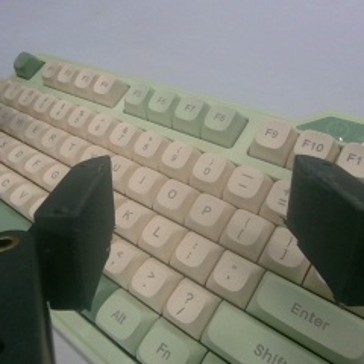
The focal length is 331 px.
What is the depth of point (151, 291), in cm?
13.3
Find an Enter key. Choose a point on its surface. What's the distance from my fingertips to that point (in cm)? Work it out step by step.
Where the fingertips would meet: at (204, 201), depth ≈ 11.2 cm
Enter key: at (303, 311), depth ≈ 11.5 cm
Ahead = object depth - fingertip depth = 11.5 - 11.2 = 0.3 cm
Right of the fingertips ≈ 3.5 cm
Down from the fingertips ≈ 3.9 cm
Straight-line distance = √(ahead² + right² + down²) = √(0.3² + 3.5² + 3.9²) = 5.2 cm
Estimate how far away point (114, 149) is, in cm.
18.5
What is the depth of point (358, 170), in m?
0.130
